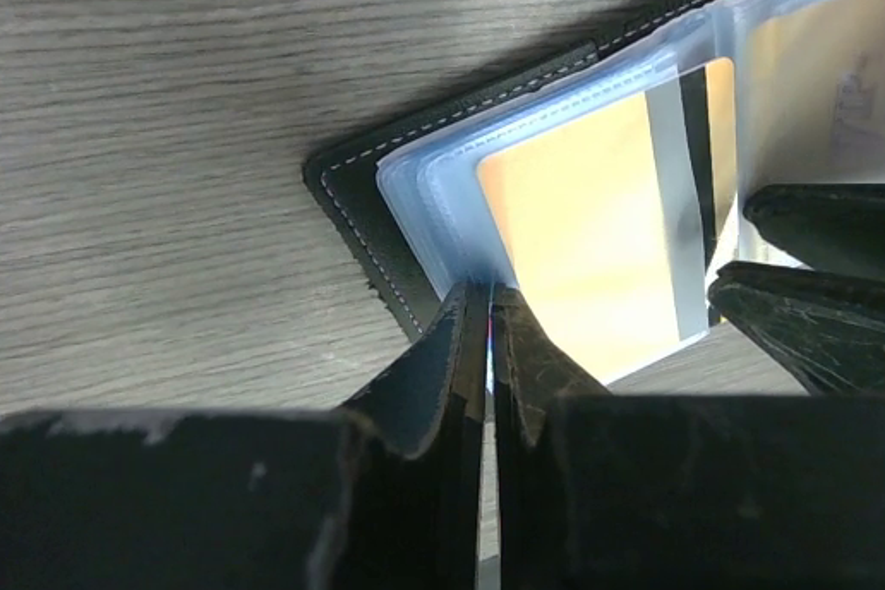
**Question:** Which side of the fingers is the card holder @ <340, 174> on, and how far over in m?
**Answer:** 0.026 to the left

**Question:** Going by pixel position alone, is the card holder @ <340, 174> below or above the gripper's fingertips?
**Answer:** above

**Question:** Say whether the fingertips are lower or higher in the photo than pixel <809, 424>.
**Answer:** higher

